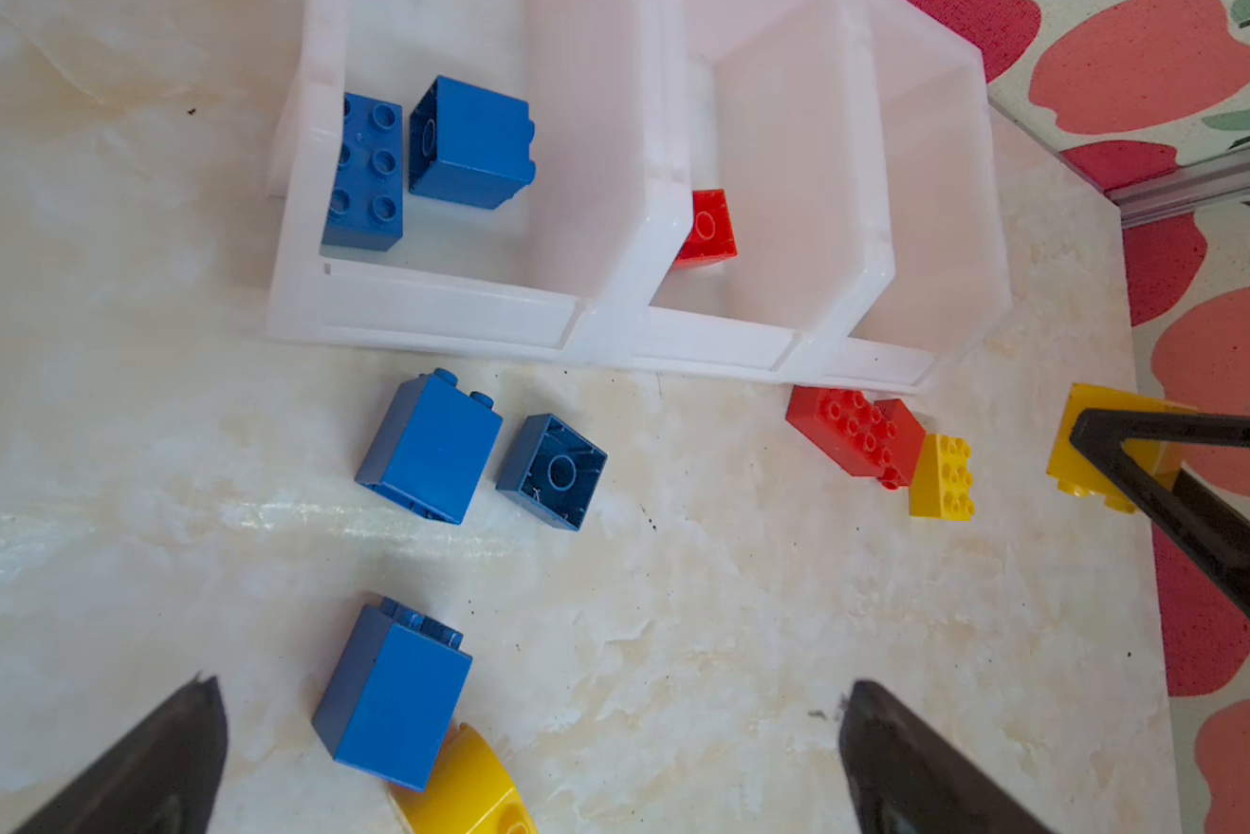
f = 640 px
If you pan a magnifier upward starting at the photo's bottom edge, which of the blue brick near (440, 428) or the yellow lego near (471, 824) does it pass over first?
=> the yellow lego
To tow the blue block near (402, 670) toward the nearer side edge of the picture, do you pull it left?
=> yes
